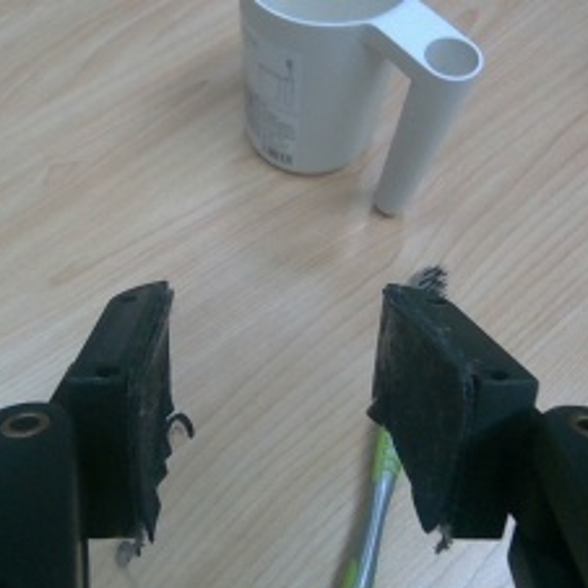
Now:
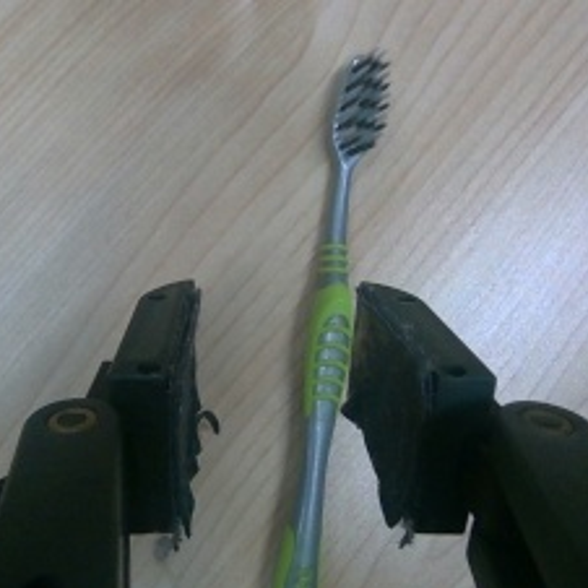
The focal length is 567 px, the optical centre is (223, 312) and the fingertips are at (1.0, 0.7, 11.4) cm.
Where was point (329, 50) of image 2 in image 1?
[409, 262]
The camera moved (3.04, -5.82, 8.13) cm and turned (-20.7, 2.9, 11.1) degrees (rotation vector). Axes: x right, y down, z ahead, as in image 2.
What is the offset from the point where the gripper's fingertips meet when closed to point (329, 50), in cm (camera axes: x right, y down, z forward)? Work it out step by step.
Match in image 1: (409, 262)
Lens distortion: small
Without the rotation = (409, 262) rotated by (20.7, -2.9, -11.1) degrees = (362, 5)
Shift in y = 5 − 50 = -45 px
Pixels from centre = 5 − 312 = -307 px
Depth = (focal length × move down − pixels from centre × move ahead) / shift = (567 × (-5.82) − (-307) × 8.13) / (-45) = (-3299.94 − (-2495.91)) / (-45) = -804.03 / (-45) = 17.9 cm
Right of the camera = (x − centre x) × depth / focal length = (329 − 223) × 17.9 / 567 = 3.3 cm
Down from the camera = (y − centre y) × depth / focal length = (50 − 312) × 17.9 / 567 = -8.3 cm
From the fingertips = (right, down, depth) − fingertips = (3.3, -8.3, 17.9) − (1.0, 0.7, 11.4) = (2.3, -9.0, 6.5) cm
Would the fingertips close on that exact spot? no
